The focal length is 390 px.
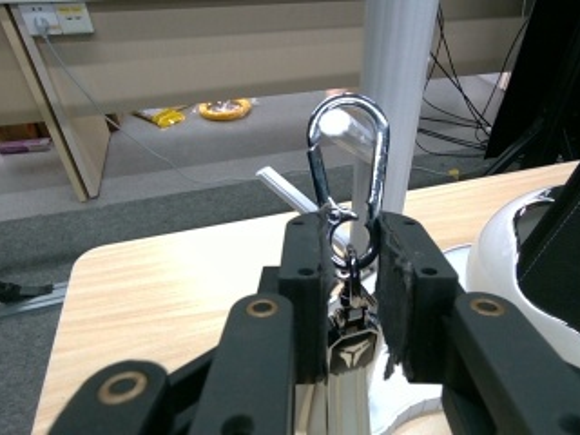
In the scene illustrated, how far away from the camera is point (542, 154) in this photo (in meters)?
1.343

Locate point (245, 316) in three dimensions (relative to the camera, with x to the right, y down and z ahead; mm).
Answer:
(-7, 17, 68)

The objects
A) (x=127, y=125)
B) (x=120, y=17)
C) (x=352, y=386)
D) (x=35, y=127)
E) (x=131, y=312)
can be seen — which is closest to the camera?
(x=352, y=386)

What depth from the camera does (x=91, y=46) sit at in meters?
1.270

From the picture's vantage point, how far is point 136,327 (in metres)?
0.314

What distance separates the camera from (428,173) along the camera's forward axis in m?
1.687

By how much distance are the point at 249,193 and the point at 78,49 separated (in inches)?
29.94

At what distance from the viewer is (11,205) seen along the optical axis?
158.8cm

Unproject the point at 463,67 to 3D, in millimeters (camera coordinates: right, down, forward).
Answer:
(727, -628, 1596)

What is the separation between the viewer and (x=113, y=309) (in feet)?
1.080

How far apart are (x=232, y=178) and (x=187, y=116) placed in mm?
740

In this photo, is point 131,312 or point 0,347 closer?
point 131,312

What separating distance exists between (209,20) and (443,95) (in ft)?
4.572

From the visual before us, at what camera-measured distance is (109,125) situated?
215.6 centimetres

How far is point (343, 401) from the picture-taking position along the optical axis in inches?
3.65

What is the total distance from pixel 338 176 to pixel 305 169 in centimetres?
18.3

